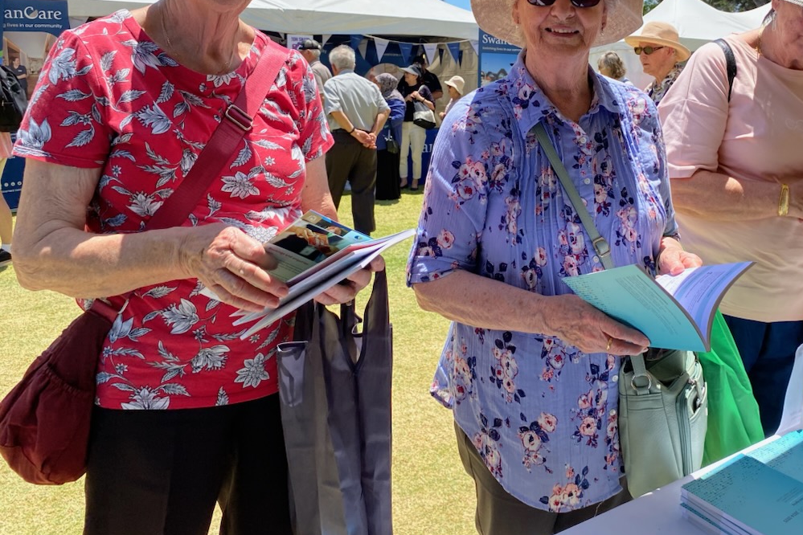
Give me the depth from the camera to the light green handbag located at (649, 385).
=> 1421 mm.
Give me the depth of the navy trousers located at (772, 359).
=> 2045 mm.
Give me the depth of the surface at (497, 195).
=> 1398 mm.
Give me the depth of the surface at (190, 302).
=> 1347 mm.
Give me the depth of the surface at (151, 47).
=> 1343 mm.
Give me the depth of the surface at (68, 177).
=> 1240 mm.
